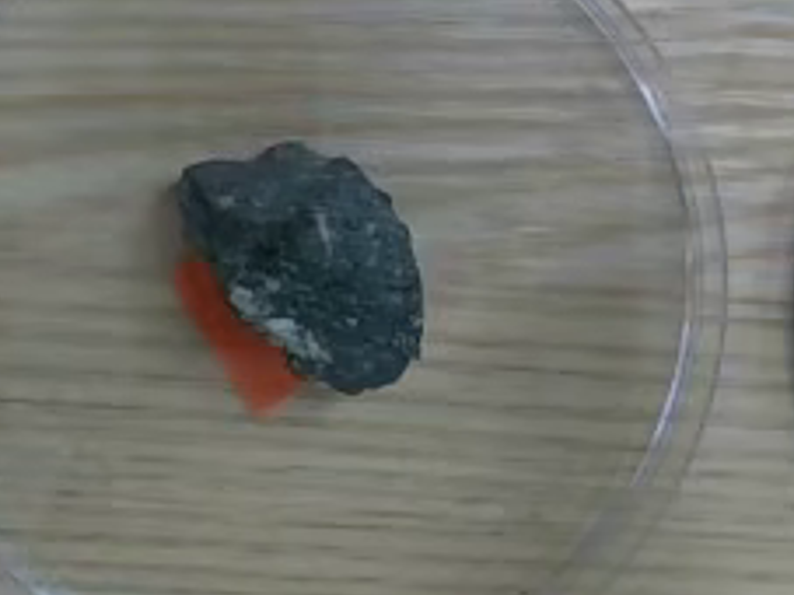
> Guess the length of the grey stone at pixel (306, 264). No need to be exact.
close to 0.03 m
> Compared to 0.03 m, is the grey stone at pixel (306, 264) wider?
no
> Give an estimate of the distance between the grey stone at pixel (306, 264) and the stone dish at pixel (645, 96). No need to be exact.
My estimate is 0.04 m.
